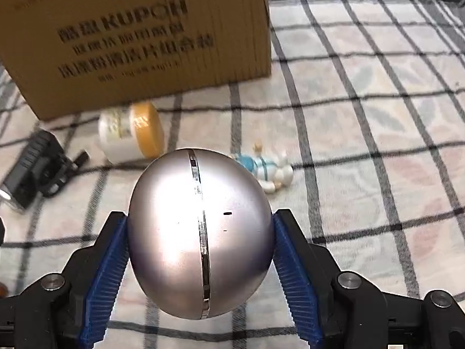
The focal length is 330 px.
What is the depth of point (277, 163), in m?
0.212
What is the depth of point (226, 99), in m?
0.281
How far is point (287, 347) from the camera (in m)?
0.148
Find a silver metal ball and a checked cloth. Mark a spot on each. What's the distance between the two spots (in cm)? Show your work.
Silver metal ball: at (201, 229), depth ≈ 9.9 cm
Checked cloth: at (446, 165), depth ≈ 19.6 cm
Difference in the image plane ≈ 18.7 cm
Depth difference = 19.6 − 9.9 = 9.7 cm
Straight-line distance = √(difference in the image plane² + depth difference²) = √(18.7² + 9.7²) = 21.1 cm
